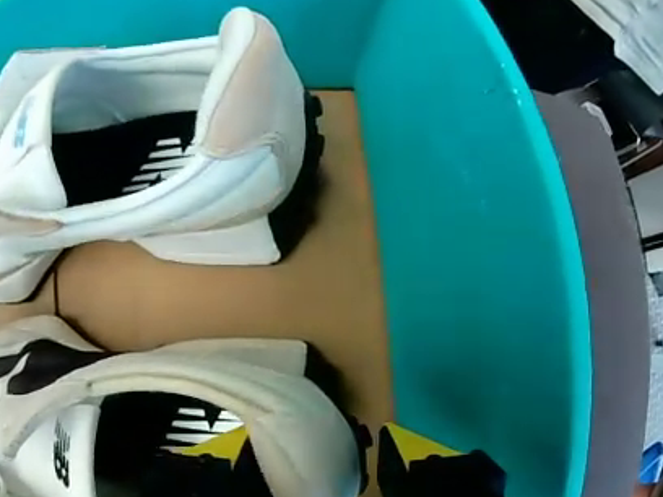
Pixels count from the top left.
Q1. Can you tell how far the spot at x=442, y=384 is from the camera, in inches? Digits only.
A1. 5.1

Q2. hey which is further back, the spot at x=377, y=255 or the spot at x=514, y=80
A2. spot at x=377, y=255

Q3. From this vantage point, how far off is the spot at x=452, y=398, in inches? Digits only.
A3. 4.8

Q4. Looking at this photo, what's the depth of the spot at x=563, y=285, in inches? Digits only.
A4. 2.7

